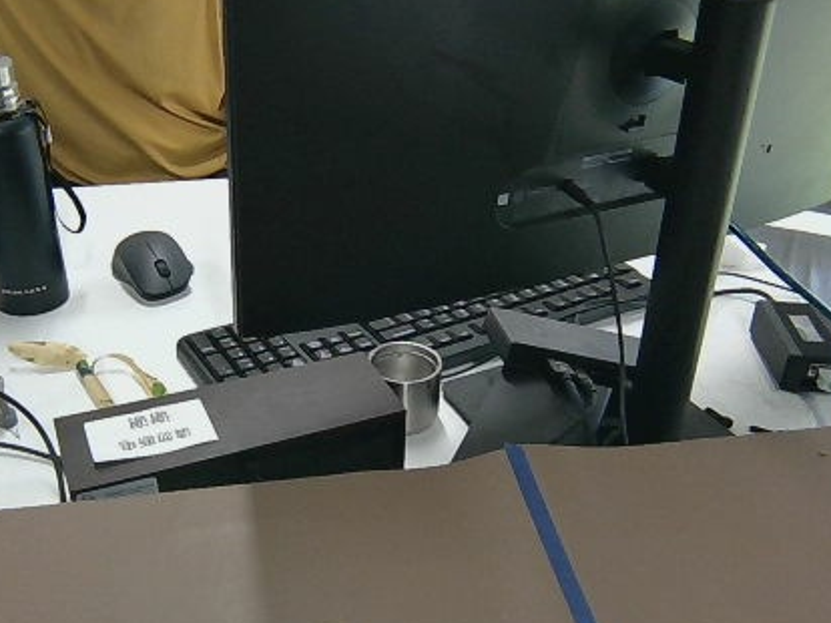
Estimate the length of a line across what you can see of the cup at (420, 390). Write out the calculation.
Actual size ≈ 6.7 cm
Endpoints: (396, 342), (435, 419)
Apparent size = √((435 − 396)² + (419 − 342)²) = 86 px
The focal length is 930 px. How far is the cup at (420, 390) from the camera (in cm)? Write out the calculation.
Depth = focal length × actual size / apparent size = 930 × 6.7 / 86 = 72.5 cm
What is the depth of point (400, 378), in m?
0.731
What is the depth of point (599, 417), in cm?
67.0
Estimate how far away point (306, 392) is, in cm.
65.1
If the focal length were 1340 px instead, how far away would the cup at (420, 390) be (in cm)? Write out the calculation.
Depth = focal length × actual size / apparent size = 1340 × 6.7 / 86 = 104.4 cm
